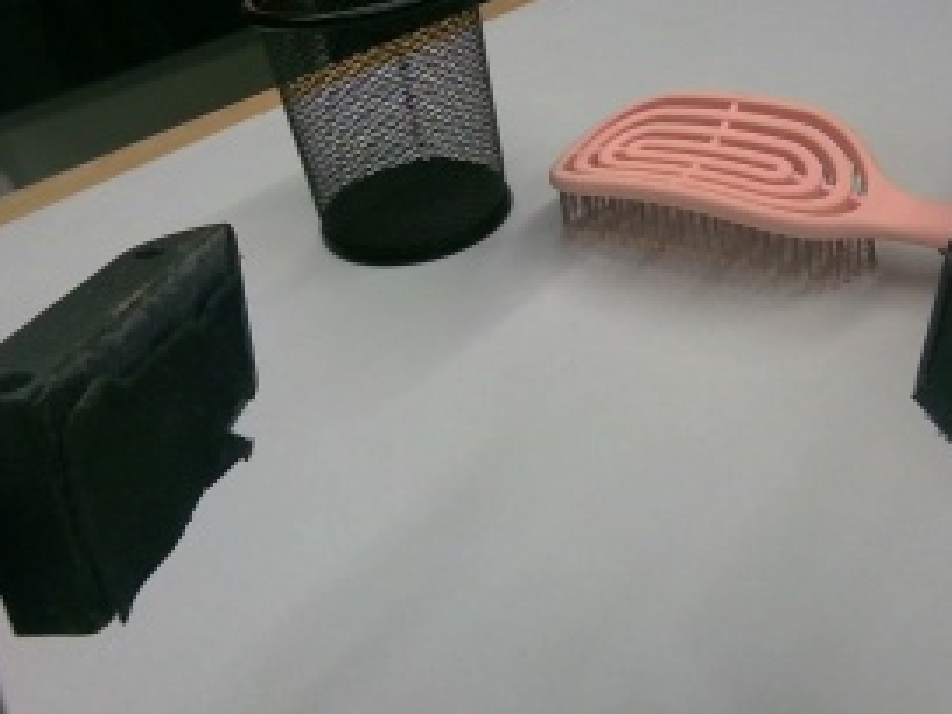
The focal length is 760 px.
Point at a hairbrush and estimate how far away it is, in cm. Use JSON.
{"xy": [736, 176], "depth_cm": 26.4}
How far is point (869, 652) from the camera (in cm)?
15.7
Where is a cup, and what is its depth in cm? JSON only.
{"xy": [369, 29], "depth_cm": 24.9}
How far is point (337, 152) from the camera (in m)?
0.279
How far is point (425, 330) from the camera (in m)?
0.266
